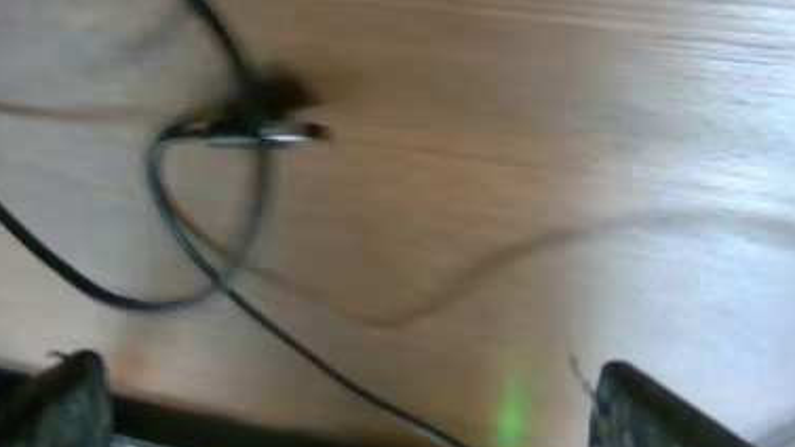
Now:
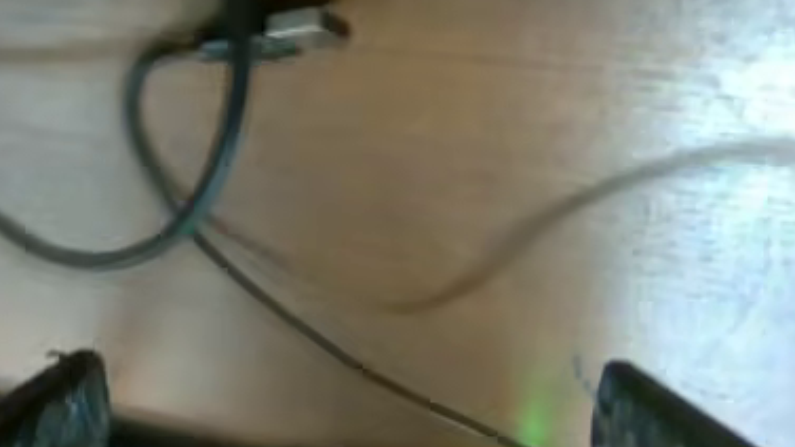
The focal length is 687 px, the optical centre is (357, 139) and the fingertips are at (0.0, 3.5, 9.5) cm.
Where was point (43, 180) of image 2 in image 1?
[77, 215]
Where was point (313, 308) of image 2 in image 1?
[305, 322]
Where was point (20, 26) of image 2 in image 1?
[58, 98]
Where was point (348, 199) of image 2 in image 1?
[331, 243]
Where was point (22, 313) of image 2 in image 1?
[53, 314]
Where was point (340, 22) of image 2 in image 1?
[321, 127]
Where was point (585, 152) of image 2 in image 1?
[519, 219]
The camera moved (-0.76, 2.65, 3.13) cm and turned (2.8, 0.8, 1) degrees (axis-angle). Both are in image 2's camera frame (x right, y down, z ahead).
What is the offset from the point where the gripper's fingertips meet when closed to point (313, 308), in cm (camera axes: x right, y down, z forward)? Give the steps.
Match in image 1: (305, 322)
Lens distortion: small
Without the rotation = (305, 322) rotated by (-2.8, -0.8, -1) degrees = (298, 360)
Parallax in y = 360 - 308 = 52 px
Pixels from centre = 360 - 139 = 221 px
Depth = (focal length * move down - pixels from centre * move ahead) / parallax = (687 * 2.65 - 221 * 3.13) / 52 = (1820.55 - 691.73) / 52 = 1128.82 / 52 = 21.7 cm
Right of the camera = (x - centre x) * depth / focal length = (313 - 357) * 21.7 / 687 = -1.4 cm
Down from the camera = (y - centre y) * depth / focal length = (308 - 139) * 21.7 / 687 = 5.3 cm
Offset = (right, down, depth) - fingertips = (-1.4, 5.3, 21.7) - (0.0, 3.5, 9.5) = (-1.4, 1.8, 12.2) cm
Would closing now pinch that exact spot? no
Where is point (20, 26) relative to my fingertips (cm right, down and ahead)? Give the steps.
Match in image 1: (58, 98)
Lens distortion: small
Without the rotation = (58, 98) rotated by (-2.8, -0.8, -1) degrees = (47, 137)
Parallax in y = 137 - 26 = 111 px
Pixels from centre = 137 - 139 = -2 px
Depth = (focal length * move down - pixels from centre * move ahead) / parallax = (687 * 2.65 - (-2) * 3.13) / 111 = (1820.55 - (-6.26)) / 111 = 1826.81 / 111 = 16.5 cm
Right of the camera = (x - centre x) * depth / focal length = (20 - 357) * 16.5 / 687 = -8.1 cm
Down from the camera = (y - centre y) * depth / focal length = (26 - 139) * 16.5 / 687 = -2.7 cm
Offset = (right, down, depth) - fingertips = (-8.1, -2.7, 16.5) - (0.0, 3.5, 9.5) = (-8.1, -6.2, 7.0) cm
Would closing now pinch that exact spot? no
